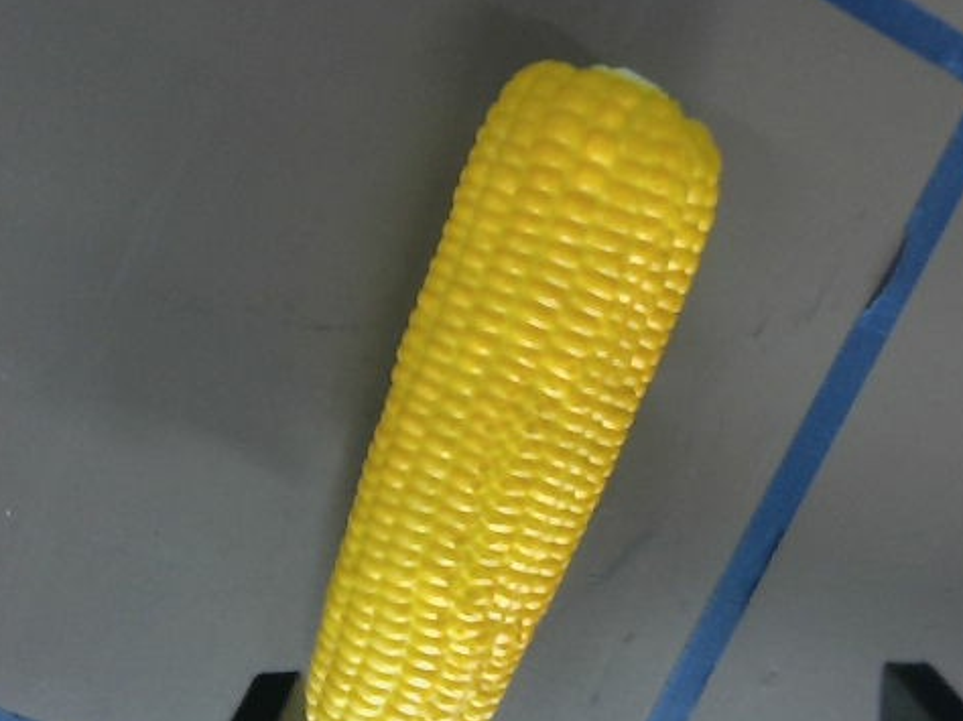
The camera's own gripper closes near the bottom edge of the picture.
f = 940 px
To land the fingertips on the corn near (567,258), translate the gripper 0.1 inches to the left, 2.9 inches up and 0.8 inches forward.
